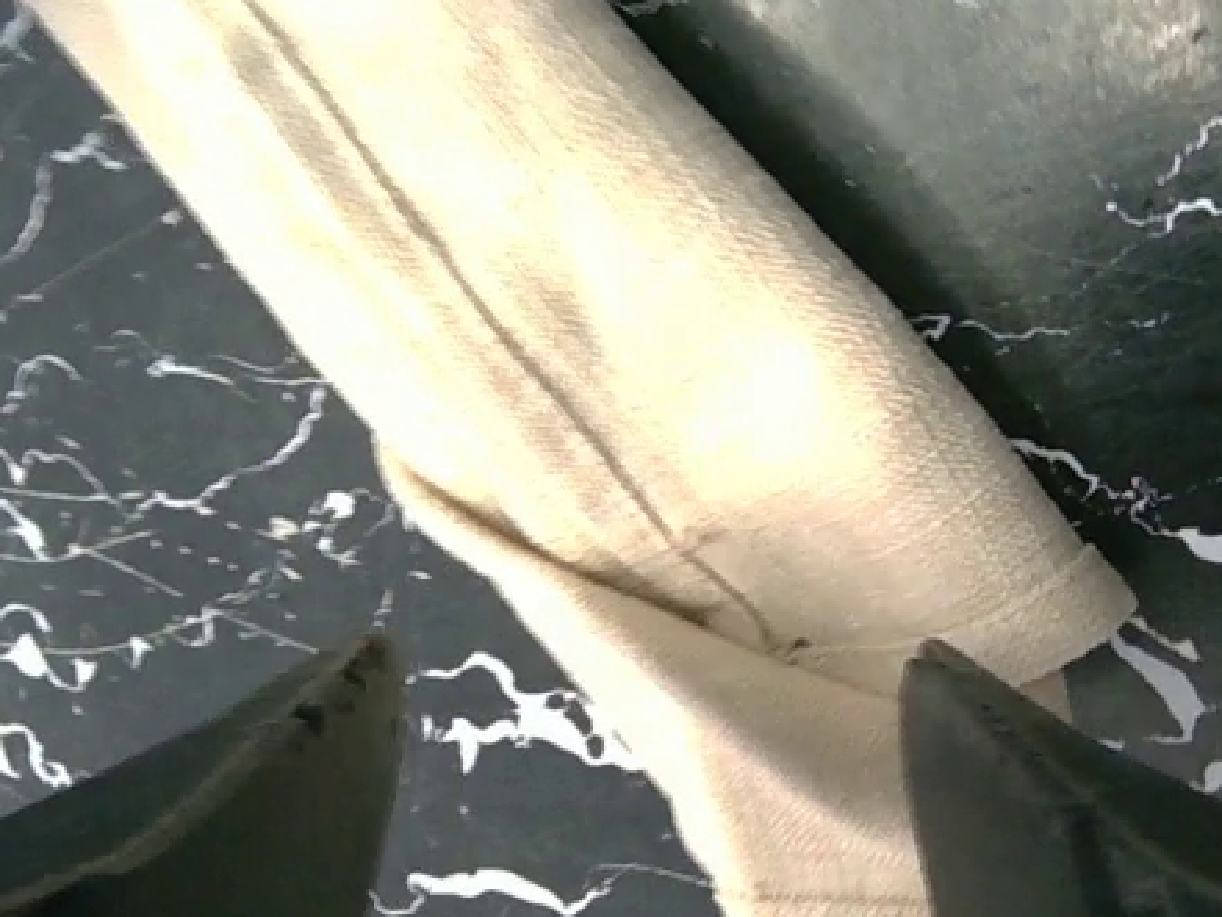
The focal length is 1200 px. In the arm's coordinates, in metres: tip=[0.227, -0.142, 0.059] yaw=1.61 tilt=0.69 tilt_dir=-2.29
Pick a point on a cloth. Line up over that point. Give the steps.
Cloth: at (691, 447)
Spot straight below the gripper: (769, 551)
Error right in the picture ≈ -0.012 m
Error up in the picture ≈ 0.014 m
Picture right, in the arm's axes = (cos(yaw), sin(yaw)) = (cos(1.61), sin(1.61)) = (-0.039, 0.999)
Picture up, in the arm's axes = (-sin(yaw), cos(yaw)) = (-0.999, -0.039)
Move = error right * picture right + error up * picture up = -0.012 * (-0.039, 0.999) + 0.014 * (-0.999, -0.039) = (-0.014, -0.013) m
Goal = tip + move = (0.227, -0.142) + (-0.014, -0.013) = (0.213, -0.155) m
Length of the move = sqrt((-0.014)^2 + (-0.013)^2) = 0.019 m
Lined up already (within 0.02 m)? 0.019 < 0.02, so yes
